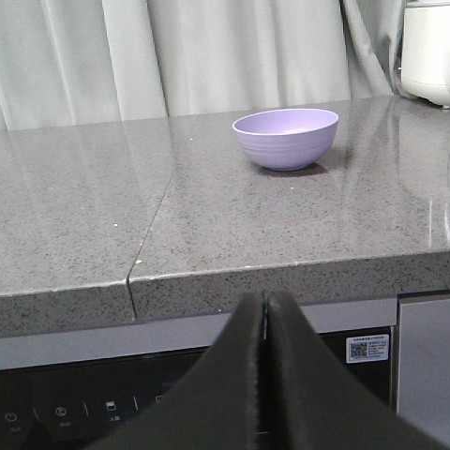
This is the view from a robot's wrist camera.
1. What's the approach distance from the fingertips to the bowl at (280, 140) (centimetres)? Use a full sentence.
The forward distance from the fingertips along the gripper's pointing direction to the bowl at (280, 140) is 42.1 cm.
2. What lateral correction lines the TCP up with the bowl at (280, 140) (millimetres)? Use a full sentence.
The lateral shift required before the jaws line up with the bowl at (280, 140) is 21 mm to the right.
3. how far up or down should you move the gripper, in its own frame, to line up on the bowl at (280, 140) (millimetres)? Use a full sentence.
In the gripper frame, the vertical correction needed to align with the bowl at (280, 140) is 45 mm down.
